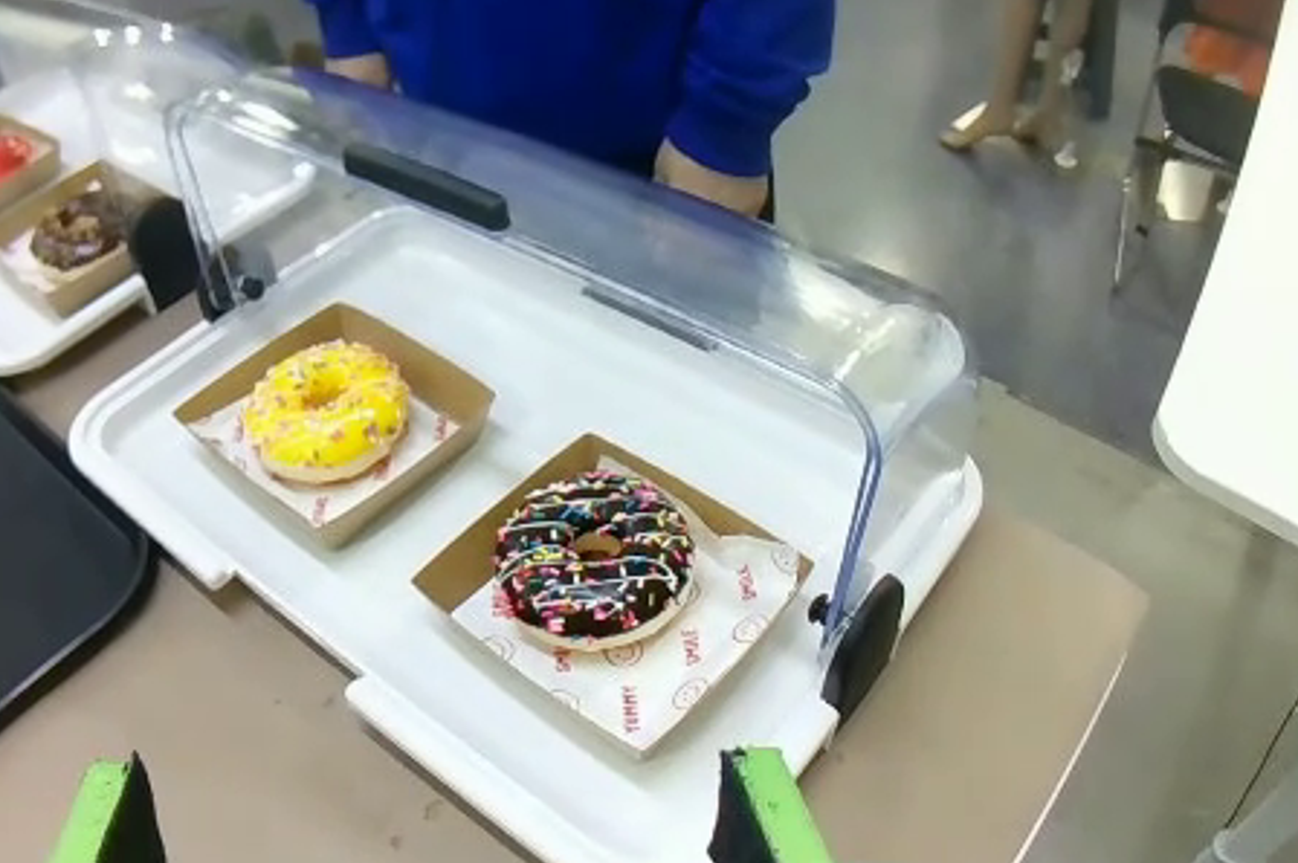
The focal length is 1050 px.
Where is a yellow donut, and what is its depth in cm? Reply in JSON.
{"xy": [331, 409], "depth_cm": 57.1}
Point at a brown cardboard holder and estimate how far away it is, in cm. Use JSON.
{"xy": [453, 395], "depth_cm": 58.5}
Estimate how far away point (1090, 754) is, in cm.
122.6
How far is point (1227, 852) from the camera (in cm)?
72.5
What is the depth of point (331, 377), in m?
0.588
